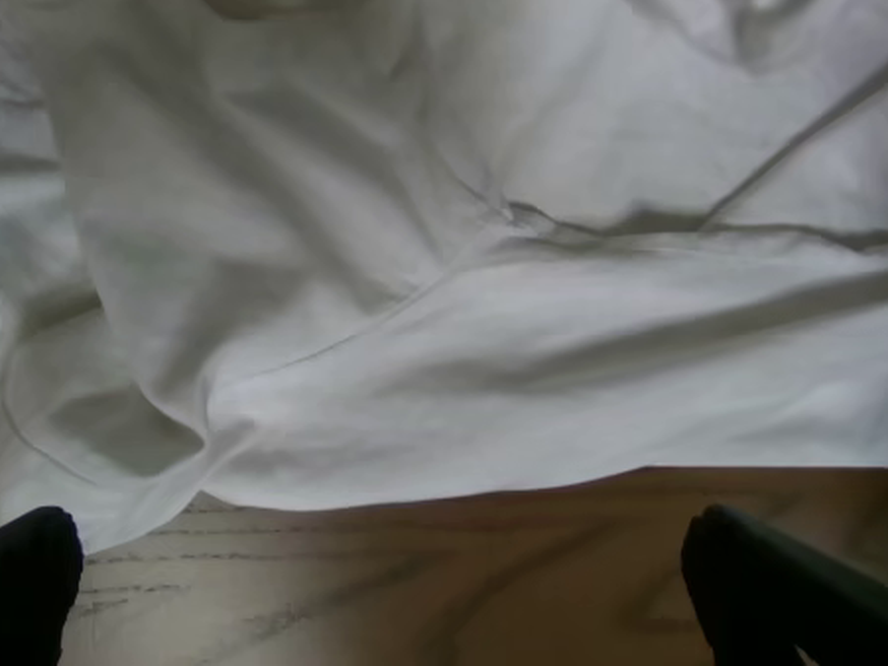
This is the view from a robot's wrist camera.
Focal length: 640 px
In the photo, the white cloth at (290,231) is found to the left of the gripper.
